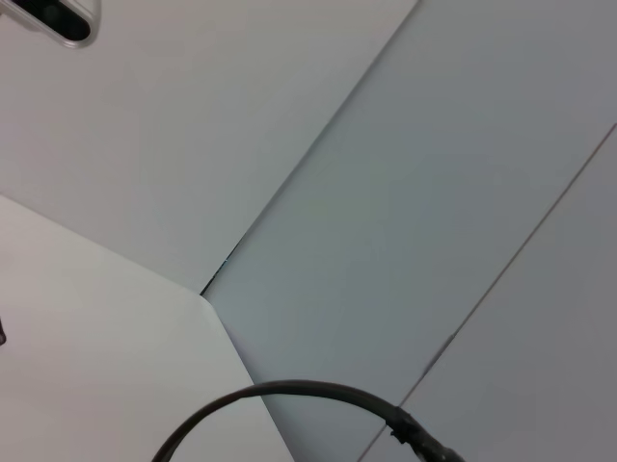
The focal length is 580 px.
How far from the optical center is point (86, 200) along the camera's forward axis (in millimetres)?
741

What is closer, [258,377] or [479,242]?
[479,242]

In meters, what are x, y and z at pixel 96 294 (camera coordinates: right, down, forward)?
(-0.232, 0.066, 0.625)

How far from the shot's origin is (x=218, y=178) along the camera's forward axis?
0.81m

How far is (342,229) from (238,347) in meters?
0.21

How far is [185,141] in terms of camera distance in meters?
0.76

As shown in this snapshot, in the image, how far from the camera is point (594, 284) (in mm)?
483

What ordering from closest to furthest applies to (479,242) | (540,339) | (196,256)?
(540,339) → (479,242) → (196,256)

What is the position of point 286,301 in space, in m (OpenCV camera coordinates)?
(-0.036, 0.088, 0.737)

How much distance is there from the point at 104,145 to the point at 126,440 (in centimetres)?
40.7

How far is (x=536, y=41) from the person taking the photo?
642 millimetres

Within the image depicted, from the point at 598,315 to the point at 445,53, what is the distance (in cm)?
40.1

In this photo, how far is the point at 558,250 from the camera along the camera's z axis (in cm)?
51.8

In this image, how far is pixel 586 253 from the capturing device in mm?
499

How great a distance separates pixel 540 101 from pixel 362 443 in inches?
15.27

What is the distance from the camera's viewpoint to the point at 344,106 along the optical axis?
839 millimetres

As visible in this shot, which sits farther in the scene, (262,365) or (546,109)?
(262,365)
